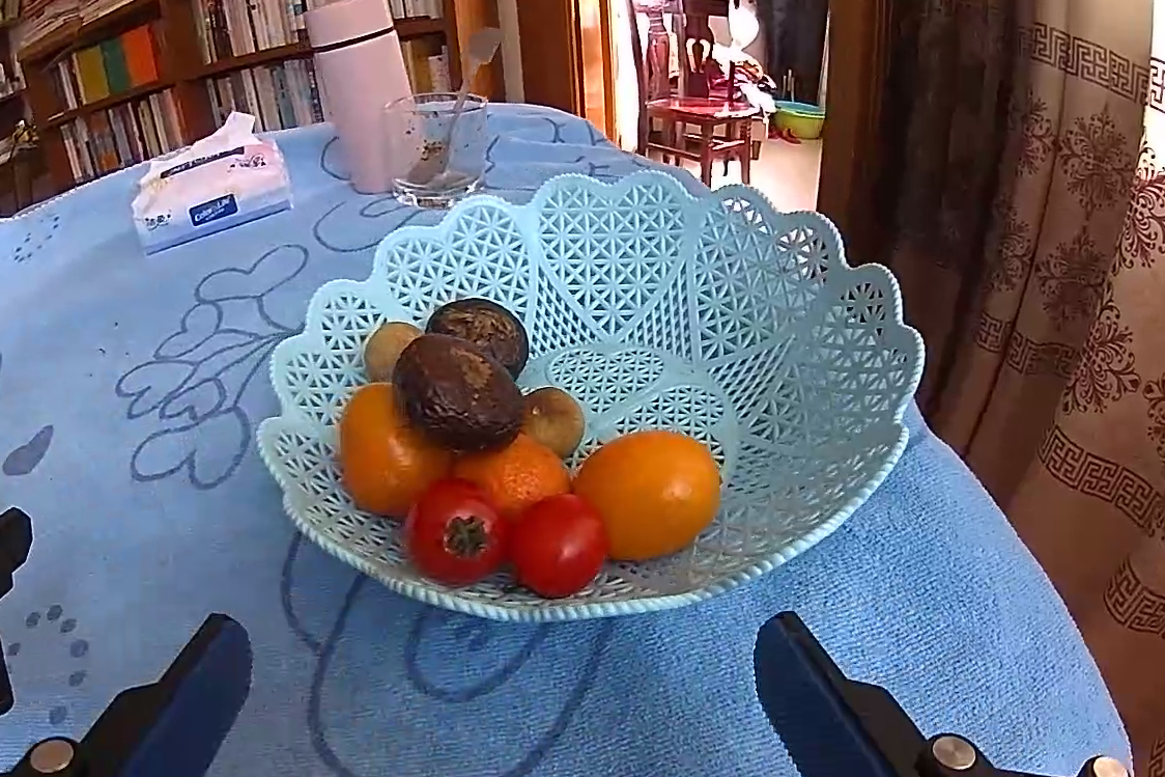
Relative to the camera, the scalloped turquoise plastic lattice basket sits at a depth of 247 millimeters.
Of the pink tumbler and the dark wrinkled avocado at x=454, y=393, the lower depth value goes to the dark wrinkled avocado.
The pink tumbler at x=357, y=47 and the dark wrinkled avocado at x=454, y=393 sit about 360 millimeters from each other.
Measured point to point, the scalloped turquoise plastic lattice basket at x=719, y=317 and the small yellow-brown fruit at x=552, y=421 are 94 millimeters apart.
